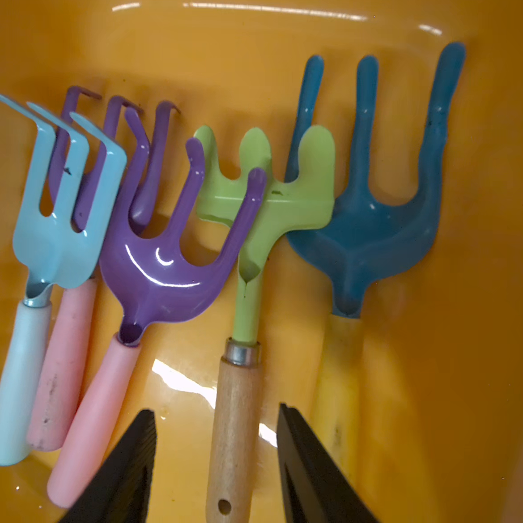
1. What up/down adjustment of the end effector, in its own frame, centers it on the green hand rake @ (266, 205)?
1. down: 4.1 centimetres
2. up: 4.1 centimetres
2.
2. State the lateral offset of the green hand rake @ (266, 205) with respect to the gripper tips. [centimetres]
right: 2.0 centimetres
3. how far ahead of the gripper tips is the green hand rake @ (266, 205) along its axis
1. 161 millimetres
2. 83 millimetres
2.
